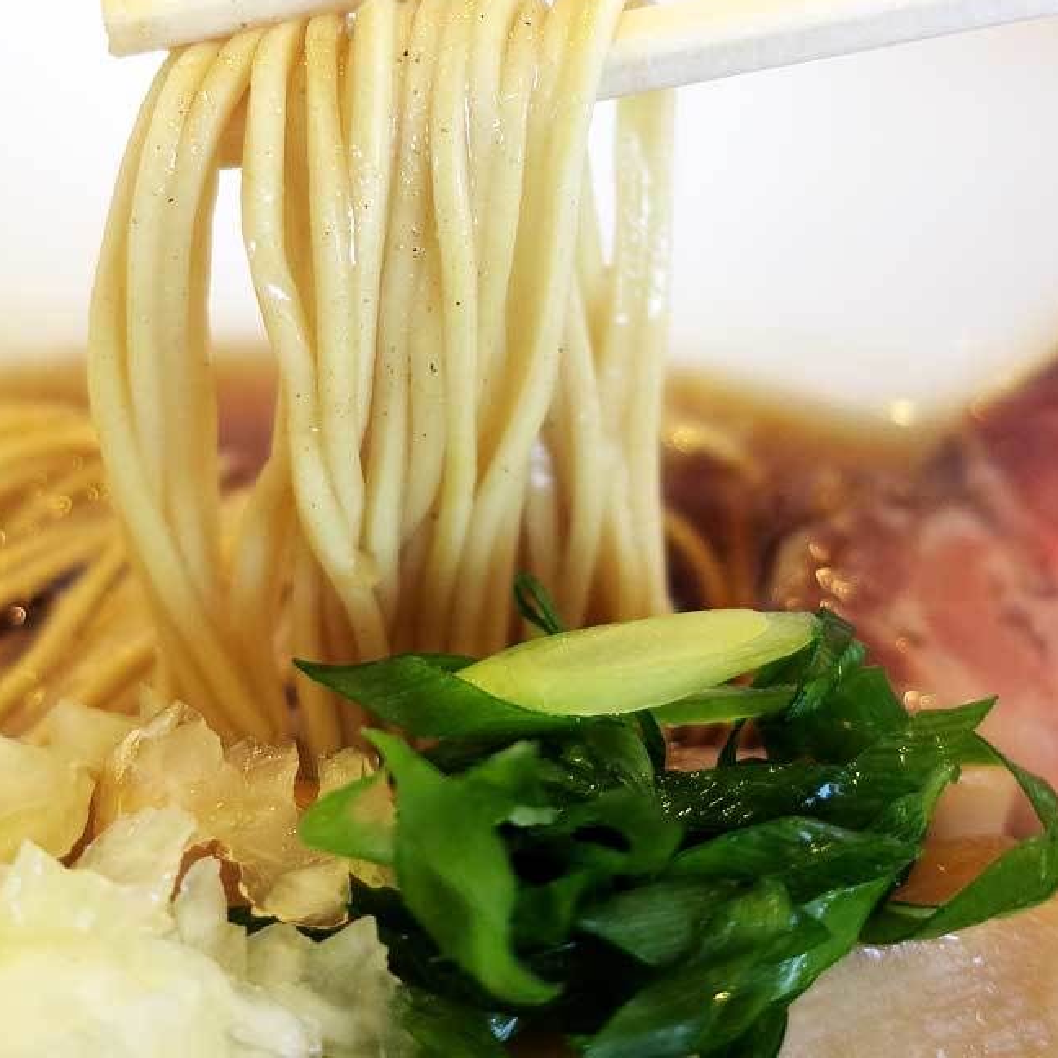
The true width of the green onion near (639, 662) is 0.7 centimeters.
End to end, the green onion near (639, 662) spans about 2.9 centimeters.
